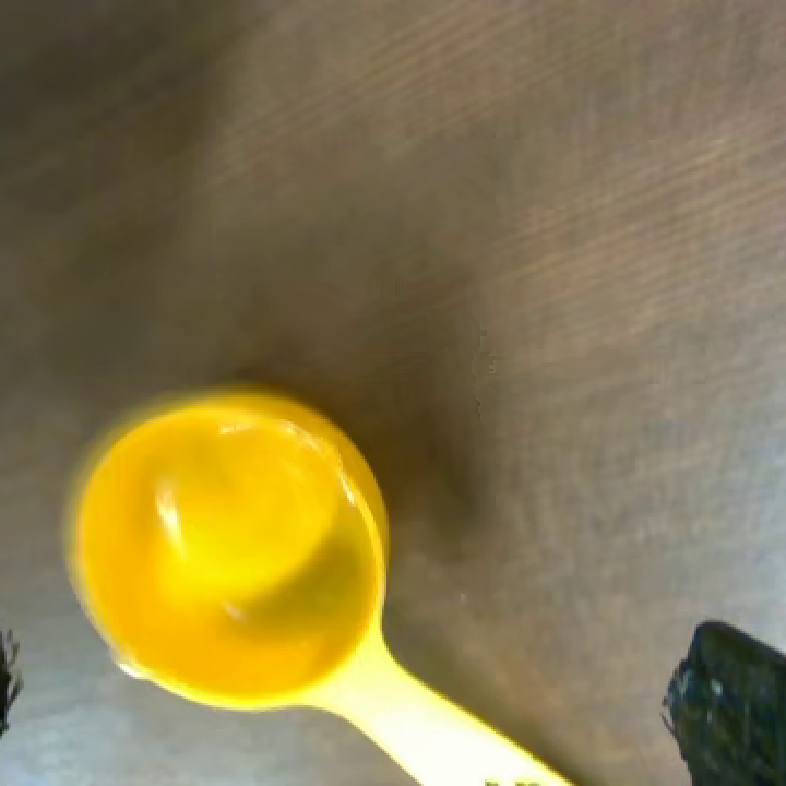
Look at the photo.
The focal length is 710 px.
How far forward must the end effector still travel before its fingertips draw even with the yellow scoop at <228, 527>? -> Around 6.7 cm forward.
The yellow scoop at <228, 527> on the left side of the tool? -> yes
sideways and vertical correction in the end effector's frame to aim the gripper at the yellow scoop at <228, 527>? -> Move 2.9 cm left and 2.8 cm down.
